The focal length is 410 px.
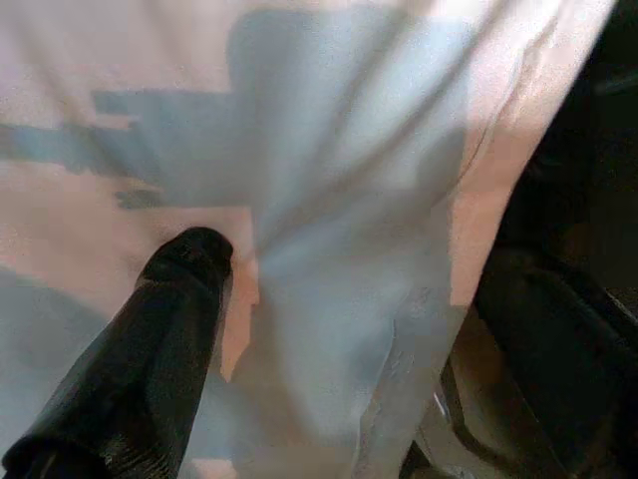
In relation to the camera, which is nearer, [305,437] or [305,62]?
[305,62]

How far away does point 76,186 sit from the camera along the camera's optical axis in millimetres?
92

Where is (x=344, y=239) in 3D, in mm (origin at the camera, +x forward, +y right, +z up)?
(100, 6, -1)

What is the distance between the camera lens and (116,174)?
0.092m

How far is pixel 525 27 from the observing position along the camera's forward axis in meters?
0.079

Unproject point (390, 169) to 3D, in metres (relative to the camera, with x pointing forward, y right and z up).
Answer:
(0.092, 0.016, 0.015)

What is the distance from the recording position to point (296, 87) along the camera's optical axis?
8.5 centimetres

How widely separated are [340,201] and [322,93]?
0.025m

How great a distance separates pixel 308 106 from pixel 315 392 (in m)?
0.078

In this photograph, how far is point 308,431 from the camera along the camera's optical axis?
0.118 metres

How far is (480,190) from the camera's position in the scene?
90 mm

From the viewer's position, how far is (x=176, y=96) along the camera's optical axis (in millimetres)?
99

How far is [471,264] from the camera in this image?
0.095 metres

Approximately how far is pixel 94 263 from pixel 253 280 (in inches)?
1.52

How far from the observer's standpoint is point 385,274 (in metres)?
0.102

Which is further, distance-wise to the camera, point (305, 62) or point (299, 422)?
point (299, 422)

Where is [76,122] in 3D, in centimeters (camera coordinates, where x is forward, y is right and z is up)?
(9.6, -5.8, 2.7)
